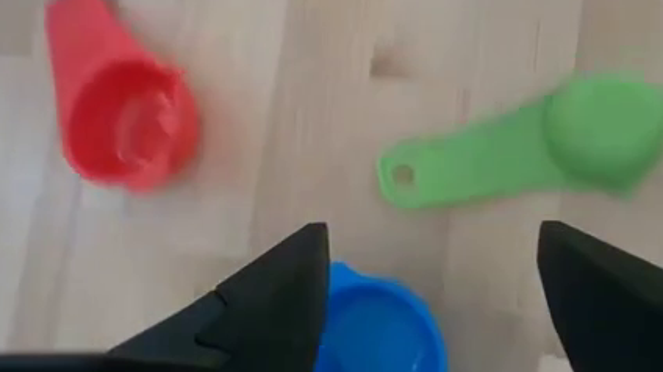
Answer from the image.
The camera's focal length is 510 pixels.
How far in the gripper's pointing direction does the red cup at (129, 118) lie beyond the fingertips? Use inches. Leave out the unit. 6
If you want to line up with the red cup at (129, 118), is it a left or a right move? left
